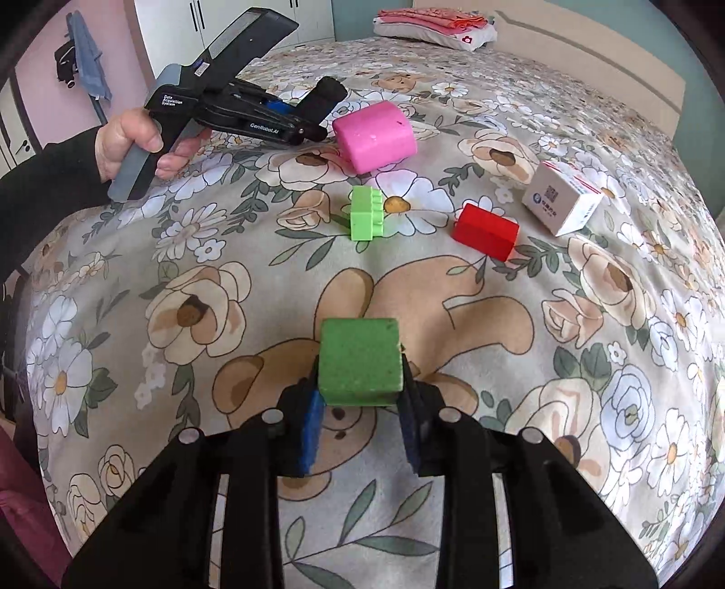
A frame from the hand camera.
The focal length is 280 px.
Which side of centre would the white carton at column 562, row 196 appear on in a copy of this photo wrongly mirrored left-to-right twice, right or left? Right
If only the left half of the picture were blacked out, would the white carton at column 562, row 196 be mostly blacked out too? No
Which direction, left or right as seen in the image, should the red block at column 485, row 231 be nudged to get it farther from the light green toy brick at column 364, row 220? Right
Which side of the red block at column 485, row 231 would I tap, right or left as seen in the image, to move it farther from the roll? Left
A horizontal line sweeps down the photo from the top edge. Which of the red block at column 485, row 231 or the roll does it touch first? The roll
